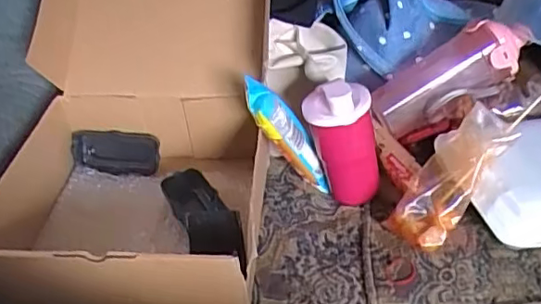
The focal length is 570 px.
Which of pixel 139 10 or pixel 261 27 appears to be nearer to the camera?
pixel 261 27

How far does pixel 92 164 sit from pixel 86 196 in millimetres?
67

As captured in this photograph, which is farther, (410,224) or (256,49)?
(256,49)

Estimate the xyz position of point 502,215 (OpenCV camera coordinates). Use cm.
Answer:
(23.7, 6.5, 58.4)

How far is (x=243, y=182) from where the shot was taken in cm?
70.3

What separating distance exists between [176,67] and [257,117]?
348mm

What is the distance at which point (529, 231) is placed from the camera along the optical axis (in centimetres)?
57.9

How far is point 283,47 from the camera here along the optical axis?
755mm

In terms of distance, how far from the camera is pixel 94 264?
51.1 cm

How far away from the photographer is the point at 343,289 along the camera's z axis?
1.912ft

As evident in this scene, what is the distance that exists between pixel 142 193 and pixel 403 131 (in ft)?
1.141

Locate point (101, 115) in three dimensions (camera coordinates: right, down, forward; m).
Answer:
(-0.215, -0.047, 0.729)

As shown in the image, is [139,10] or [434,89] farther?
[139,10]

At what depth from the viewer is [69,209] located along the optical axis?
0.689 m

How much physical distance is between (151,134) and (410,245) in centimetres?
34.5

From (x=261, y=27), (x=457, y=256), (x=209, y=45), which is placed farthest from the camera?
(x=209, y=45)

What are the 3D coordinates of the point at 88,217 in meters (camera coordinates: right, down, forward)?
(-0.216, 0.078, 0.681)

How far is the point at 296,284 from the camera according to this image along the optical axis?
23.37 inches

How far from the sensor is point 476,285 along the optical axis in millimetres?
575

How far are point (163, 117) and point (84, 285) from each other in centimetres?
25.3

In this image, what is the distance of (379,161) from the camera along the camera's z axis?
2.315 feet

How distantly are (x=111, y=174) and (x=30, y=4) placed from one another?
0.817ft

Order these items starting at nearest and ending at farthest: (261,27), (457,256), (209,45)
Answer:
(457,256), (261,27), (209,45)
